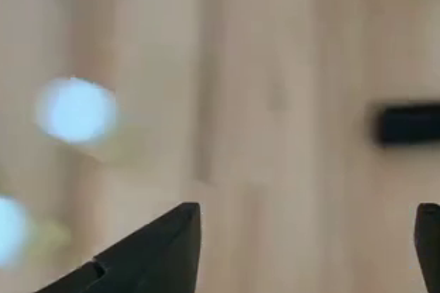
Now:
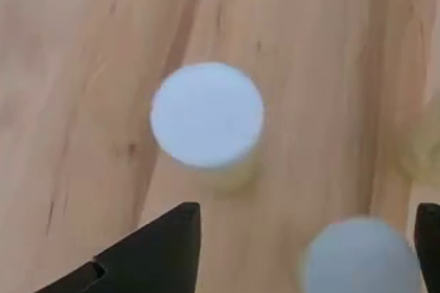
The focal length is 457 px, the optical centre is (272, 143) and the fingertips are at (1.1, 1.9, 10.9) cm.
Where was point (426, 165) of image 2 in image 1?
[108, 152]
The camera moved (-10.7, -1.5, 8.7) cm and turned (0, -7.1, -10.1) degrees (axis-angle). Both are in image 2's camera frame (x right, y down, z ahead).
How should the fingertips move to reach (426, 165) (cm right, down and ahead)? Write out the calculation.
Same point in image 1: (108, 152)
Lens distortion: small
With the camera's turn undone = (108, 152) rotated by (0, 7.1, 10.1) degrees = (170, 129)
Shift in x = 170 - 426 = -256 px
Pixels from centre = 170 - 272 = -102 px
Depth = (focal length × move right - pixels from centre × move ahead) / shift = (457 × (-10.7) - (-102) × 8.7) / (-256) = (-4889.9 - (-887.4)) / (-256) = -4002.5 / (-256) = 15.6 cm
Right of the camera = (x - centre x) × depth / focal length = (426 - 272) × 15.6 / 457 = 5.3 cm
Down from the camera = (y - centre y) × depth / focal length = (165 - 143) × 15.6 / 457 = 0.8 cm
From the fingertips = (right, down, depth) - fingertips = (5.3, 0.8, 15.6) - (1.1, 1.9, 10.9) = (4.2, -1.1, 4.7) cm
Between the fingers? no
